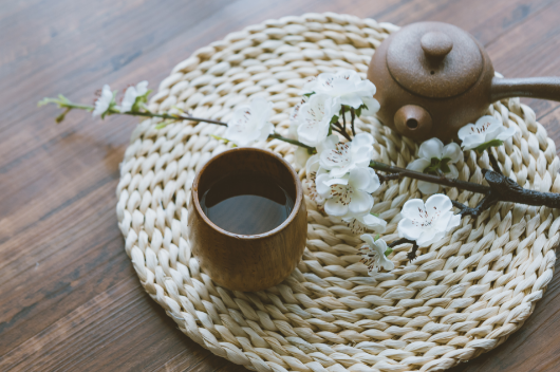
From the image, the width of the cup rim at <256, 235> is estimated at 7.1 cm.
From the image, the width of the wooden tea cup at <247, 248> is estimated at 7.6 cm.
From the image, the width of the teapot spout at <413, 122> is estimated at 2.7 cm.
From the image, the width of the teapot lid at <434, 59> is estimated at 6.6 cm.
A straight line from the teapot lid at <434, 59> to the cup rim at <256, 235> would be 17.6 cm long.
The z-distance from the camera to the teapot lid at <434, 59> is 52.7 cm.
